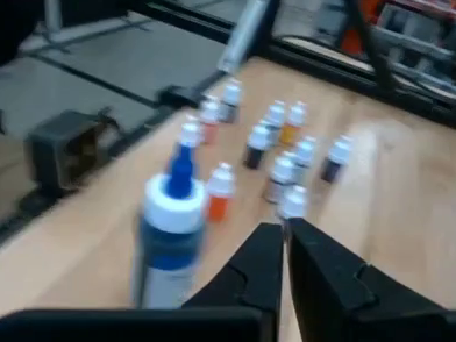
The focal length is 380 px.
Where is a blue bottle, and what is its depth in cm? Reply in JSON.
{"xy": [175, 204], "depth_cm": 16.7}
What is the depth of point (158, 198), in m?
0.168
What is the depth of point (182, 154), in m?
0.162
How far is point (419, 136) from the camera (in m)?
0.527
